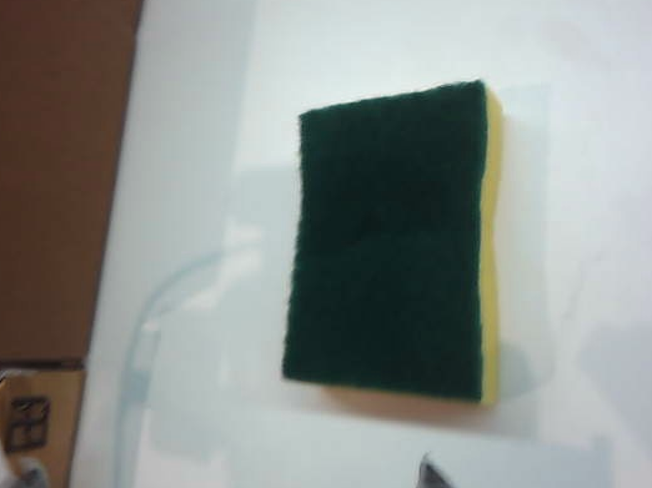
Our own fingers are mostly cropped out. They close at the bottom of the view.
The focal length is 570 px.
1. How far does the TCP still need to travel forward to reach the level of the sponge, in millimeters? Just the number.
101
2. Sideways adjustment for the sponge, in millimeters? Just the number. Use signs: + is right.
43
